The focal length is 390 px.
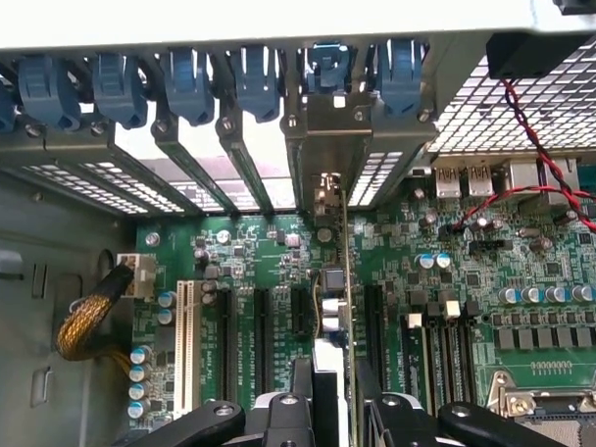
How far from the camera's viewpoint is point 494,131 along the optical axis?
0.170 meters

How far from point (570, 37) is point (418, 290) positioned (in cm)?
15.2

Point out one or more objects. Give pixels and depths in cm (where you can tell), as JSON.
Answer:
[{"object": "gpu", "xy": [339, 301]}, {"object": "yellow braided cable", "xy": [86, 321]}, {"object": "blue clip", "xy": [326, 67], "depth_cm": 11.4}]

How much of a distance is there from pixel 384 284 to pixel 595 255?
0.400 feet

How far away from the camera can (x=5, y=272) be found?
14.0 cm

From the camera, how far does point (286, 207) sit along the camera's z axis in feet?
0.719

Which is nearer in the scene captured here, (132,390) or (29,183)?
(29,183)

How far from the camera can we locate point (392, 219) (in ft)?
0.733

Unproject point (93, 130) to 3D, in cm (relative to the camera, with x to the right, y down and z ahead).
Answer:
(-6.4, -2.9, 12.1)

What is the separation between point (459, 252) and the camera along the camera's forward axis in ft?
0.717

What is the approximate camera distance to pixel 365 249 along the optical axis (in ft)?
0.724

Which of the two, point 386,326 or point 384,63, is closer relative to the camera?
point 384,63

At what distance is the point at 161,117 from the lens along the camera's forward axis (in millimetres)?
120

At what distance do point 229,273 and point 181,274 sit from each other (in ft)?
0.091

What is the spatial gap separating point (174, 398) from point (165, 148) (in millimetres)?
141

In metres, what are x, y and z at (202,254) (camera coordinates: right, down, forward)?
(-0.055, 0.018, 0.221)

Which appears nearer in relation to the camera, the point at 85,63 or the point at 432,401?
the point at 85,63

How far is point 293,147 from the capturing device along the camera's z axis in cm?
12.7
